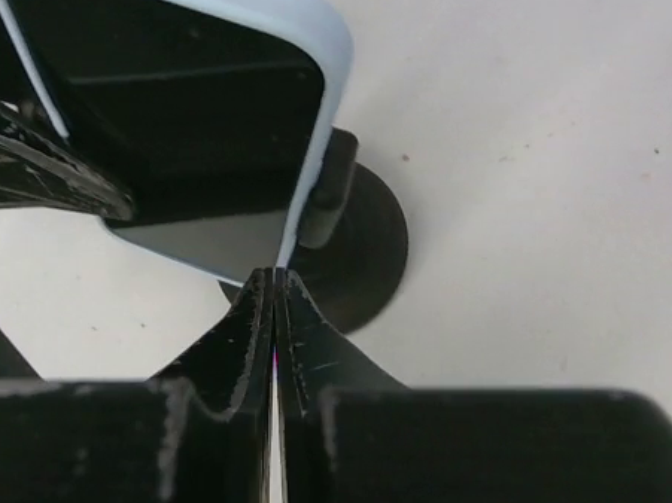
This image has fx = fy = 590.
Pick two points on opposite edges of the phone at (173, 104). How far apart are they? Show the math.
Actual span: about 7.5 cm
Edges: (18, 54), (322, 153)
Span in pixels = sqrt((322 - 18)^2 + (153 - 54)^2) = 320 px
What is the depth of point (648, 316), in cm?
30.5
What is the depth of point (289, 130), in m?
0.13
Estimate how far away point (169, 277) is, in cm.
35.7
